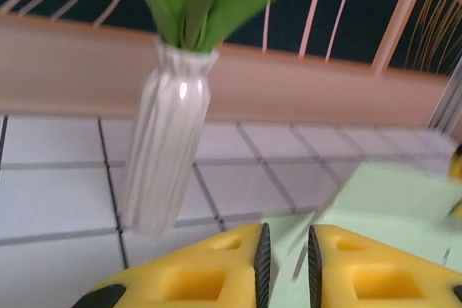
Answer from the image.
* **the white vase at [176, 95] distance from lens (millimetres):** 312
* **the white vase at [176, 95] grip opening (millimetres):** 54
